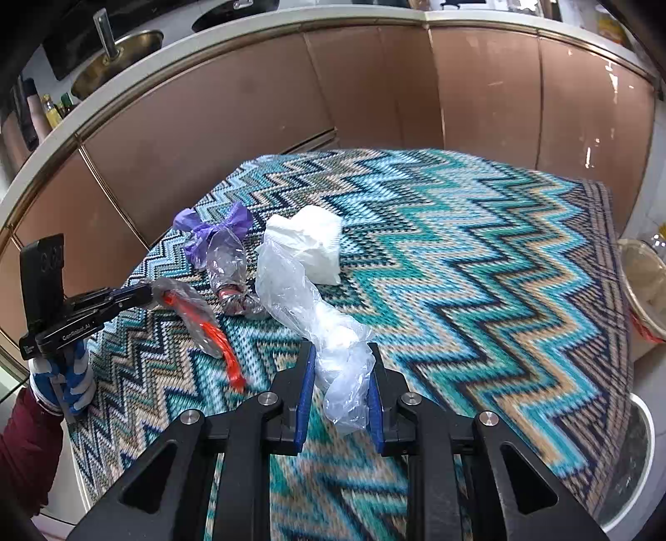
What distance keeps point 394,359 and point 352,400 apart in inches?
2.53

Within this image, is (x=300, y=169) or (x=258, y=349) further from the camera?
(x=300, y=169)

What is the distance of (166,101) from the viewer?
32.7 centimetres

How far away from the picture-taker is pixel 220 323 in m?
0.203

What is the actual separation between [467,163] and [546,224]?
12.4cm

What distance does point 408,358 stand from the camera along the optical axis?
14.7 centimetres

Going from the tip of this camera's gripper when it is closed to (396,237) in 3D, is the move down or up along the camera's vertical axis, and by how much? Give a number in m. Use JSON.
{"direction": "up", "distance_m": 0.075}

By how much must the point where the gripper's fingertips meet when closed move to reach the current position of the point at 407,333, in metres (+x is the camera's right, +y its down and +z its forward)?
(0.042, -0.004, 0.029)

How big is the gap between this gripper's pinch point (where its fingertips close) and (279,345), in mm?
64

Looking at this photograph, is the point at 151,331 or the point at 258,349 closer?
the point at 258,349

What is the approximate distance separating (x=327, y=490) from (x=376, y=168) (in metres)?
0.327

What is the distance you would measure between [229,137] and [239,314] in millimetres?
468

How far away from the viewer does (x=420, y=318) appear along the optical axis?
6.37 inches

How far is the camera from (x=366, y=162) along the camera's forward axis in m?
0.315

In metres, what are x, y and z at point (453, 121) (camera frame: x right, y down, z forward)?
(0.493, -0.697, 0.868)

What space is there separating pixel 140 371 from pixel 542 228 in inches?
16.22

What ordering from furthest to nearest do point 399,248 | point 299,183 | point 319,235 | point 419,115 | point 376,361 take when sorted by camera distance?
point 419,115 → point 299,183 → point 399,248 → point 319,235 → point 376,361

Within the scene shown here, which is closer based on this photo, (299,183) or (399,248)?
(399,248)

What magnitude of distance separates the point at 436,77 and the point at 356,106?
1.621 ft

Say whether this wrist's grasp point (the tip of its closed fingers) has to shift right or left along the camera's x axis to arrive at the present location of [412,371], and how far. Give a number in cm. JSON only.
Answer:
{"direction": "right", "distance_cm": 4.2}

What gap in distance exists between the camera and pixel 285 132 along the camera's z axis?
54.9cm

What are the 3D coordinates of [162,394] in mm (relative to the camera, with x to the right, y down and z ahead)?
(-154, 97, 169)

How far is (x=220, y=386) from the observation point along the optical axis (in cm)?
16.3

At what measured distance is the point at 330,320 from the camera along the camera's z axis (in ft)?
0.398

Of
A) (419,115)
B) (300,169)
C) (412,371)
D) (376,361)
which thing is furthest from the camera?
(419,115)

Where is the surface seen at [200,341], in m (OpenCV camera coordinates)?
(-0.110, 0.046, 0.178)

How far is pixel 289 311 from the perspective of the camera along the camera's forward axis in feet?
0.435
